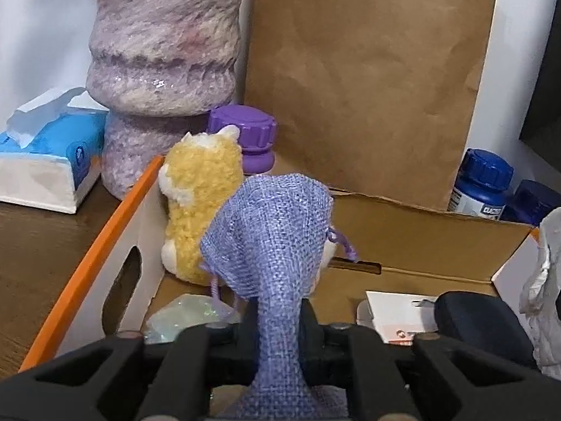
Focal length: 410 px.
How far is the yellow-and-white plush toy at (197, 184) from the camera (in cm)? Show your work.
Actual size ≈ 9.4 cm
Endpoints: (169, 271), (215, 133)
Size in the image = sqrt((215 - 169)^2 + (271 - 133)^2) = 145 px
Depth = focal length * actual size / size in the image = 410 * 9.4 / 145 = 26.6 cm
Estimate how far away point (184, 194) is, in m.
0.246
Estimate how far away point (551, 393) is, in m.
0.058
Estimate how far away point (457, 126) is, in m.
0.313
